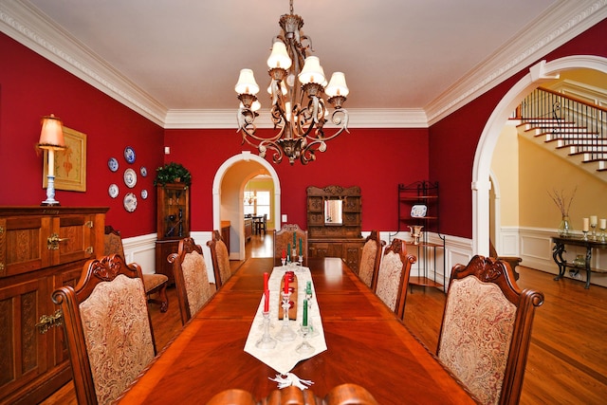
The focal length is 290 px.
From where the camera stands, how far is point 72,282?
7.27 feet

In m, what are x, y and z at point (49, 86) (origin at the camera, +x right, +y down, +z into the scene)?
(-2.34, -1.07, 2.65)

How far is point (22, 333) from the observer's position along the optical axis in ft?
6.04

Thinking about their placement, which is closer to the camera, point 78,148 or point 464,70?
point 78,148

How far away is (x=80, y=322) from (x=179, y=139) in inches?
174

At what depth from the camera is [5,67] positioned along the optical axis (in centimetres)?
225

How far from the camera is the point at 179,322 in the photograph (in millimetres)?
3348

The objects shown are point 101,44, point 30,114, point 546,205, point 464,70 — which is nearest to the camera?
point 30,114

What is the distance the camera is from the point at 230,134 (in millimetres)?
4961

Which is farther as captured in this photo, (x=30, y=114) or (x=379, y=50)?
(x=379, y=50)

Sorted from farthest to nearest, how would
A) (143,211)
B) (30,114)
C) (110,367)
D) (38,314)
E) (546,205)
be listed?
(546,205) > (143,211) > (30,114) > (38,314) > (110,367)

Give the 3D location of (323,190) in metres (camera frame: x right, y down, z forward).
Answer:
(0.34, -0.21, 4.84)

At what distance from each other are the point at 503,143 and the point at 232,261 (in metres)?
6.80

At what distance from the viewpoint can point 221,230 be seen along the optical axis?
18.3ft

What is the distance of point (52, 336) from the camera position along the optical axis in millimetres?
2064

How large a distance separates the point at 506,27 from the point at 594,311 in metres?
3.62

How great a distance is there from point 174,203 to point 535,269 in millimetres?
7252

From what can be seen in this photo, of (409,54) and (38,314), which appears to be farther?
(409,54)

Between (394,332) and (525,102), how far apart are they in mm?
7764

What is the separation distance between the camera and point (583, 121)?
590cm

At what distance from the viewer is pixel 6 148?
7.39ft

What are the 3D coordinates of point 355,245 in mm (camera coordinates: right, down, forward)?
(828, 683, 4609)

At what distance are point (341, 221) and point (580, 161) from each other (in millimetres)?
4423
